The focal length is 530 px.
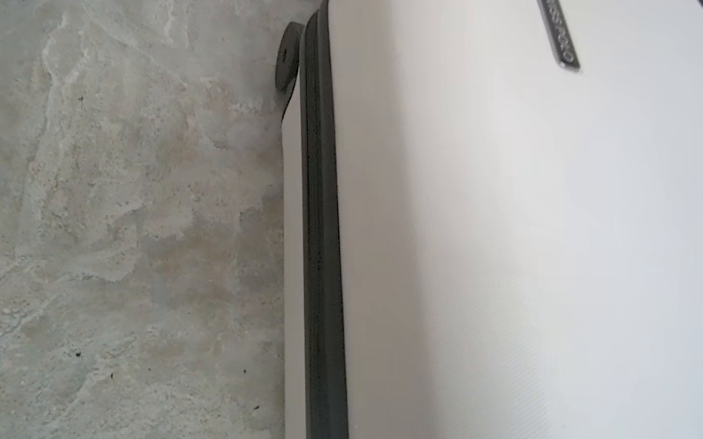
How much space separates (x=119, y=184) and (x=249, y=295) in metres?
0.120

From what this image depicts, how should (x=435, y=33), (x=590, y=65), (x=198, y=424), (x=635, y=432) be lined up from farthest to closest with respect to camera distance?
(x=198, y=424) → (x=590, y=65) → (x=435, y=33) → (x=635, y=432)

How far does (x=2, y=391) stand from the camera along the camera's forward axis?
30.7 centimetres

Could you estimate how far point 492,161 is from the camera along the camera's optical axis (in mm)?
204

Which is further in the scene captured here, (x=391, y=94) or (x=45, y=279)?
(x=45, y=279)

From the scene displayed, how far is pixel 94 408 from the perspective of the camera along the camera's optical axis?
321 mm

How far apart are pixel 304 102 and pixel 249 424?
0.192 metres

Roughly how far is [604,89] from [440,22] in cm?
9.0

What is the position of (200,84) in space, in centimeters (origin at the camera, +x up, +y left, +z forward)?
(10.8, 12.9, 44.7)

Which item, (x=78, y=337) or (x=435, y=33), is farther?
(x=78, y=337)

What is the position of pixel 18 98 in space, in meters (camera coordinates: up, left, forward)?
(0.084, 0.240, 0.382)

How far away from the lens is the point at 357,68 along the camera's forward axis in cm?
27.0

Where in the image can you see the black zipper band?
(321, 243)

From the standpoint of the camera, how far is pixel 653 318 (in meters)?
0.201

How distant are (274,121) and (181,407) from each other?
0.225 metres

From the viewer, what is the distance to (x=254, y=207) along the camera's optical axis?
41.6cm

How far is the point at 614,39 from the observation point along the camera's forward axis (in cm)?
27.7

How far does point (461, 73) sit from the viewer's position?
8.74 inches
